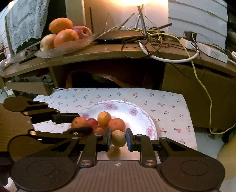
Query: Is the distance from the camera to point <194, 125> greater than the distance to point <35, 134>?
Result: yep
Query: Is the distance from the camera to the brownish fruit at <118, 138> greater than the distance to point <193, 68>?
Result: nope
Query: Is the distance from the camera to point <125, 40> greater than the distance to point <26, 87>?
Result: nope
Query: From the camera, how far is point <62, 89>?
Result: around 37.9 cm
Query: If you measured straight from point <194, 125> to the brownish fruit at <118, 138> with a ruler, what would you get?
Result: around 38.9 cm
